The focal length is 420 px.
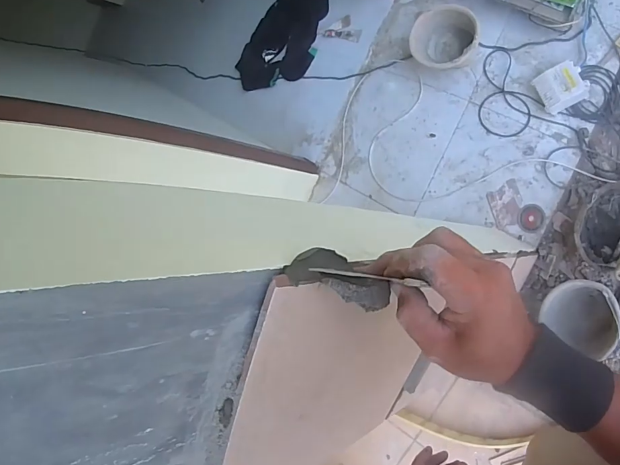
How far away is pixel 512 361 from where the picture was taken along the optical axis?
9.79 inches

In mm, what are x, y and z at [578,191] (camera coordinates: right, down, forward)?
(876, -154, 1157)

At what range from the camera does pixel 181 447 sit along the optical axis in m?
0.298

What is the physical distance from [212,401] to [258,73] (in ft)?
6.266

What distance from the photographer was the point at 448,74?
1.420 meters

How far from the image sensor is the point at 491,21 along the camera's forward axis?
1.288 m

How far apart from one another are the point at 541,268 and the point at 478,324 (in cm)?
120.8

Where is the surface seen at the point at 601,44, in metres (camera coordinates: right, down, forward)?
(0.972, -0.696, 1.066)

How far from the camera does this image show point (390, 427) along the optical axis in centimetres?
152.1

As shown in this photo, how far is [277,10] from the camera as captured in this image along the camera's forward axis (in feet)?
6.425

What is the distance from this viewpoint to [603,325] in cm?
104.0

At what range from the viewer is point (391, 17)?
1.582 metres

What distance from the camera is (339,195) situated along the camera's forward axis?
170.2 centimetres

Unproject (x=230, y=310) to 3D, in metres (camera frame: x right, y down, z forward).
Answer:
(-0.055, 0.051, 0.274)

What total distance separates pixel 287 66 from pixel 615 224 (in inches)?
61.41

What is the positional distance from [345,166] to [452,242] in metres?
1.446
